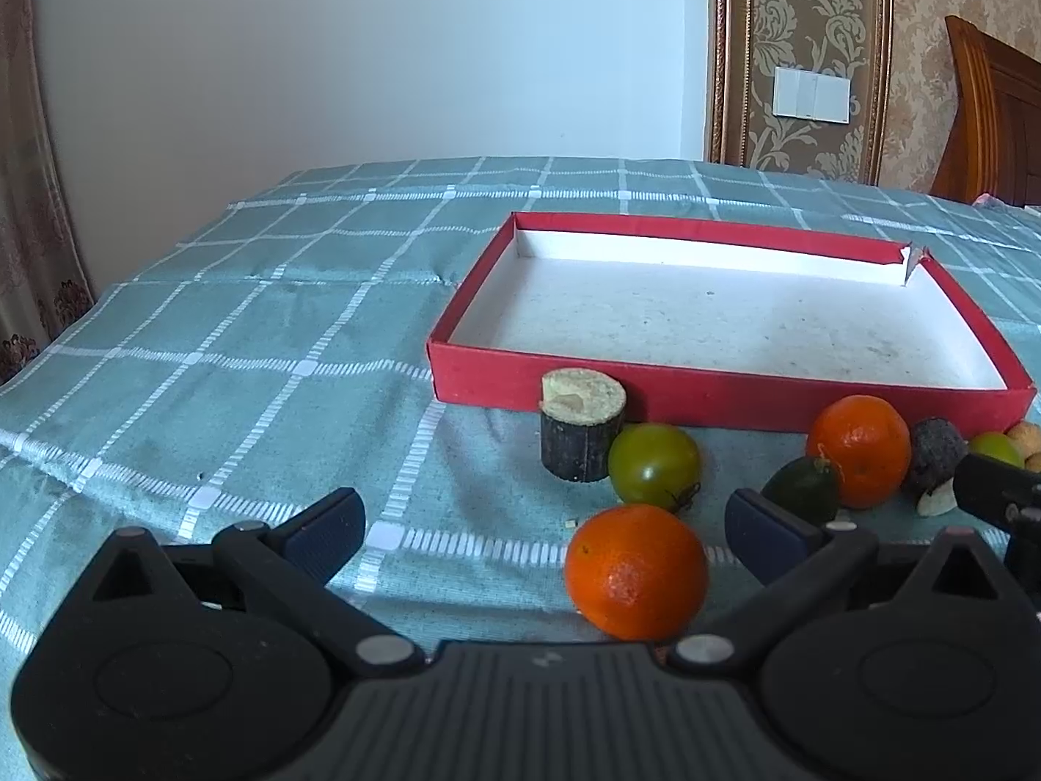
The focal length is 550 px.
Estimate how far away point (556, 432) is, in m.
0.202
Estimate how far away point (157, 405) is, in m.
0.250
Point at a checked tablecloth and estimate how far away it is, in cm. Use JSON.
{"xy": [253, 365], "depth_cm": 28.3}
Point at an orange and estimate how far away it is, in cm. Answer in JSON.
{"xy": [636, 571], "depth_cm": 13.6}
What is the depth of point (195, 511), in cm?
18.9
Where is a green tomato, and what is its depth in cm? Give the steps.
Location: (654, 466)
Endpoints: (609, 456), (701, 474)
Apparent size = sqrt((701 - 609)^2 + (474 - 456)^2) = 94 px
Physical size: about 3.4 cm
Distance from the camera = focal length * physical size / apparent size = 550 * 3.4 / 94 = 19.9 cm
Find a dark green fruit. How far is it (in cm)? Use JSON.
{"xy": [803, 490], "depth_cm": 16.5}
